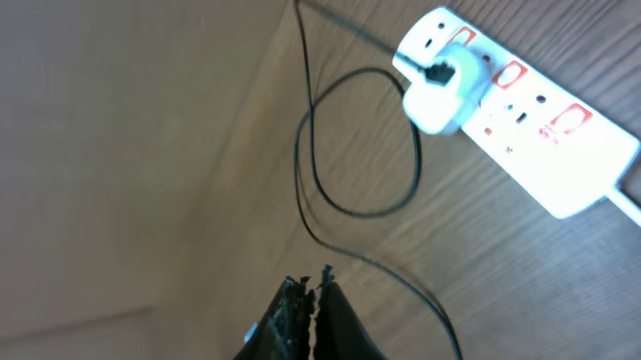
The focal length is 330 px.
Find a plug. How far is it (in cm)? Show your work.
Pixel: (442, 98)
Opposite edges: (424, 71), (472, 112)
Span in the image = √((472 - 424)² + (112 - 71)²) = 63 px
Physical span ≈ 5.1 cm
Distance = focal length · physical span / span in the image = 330 · 5.1 / 63 = 26.7 cm
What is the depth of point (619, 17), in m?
0.22
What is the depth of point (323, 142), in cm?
44.5
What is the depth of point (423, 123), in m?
0.27
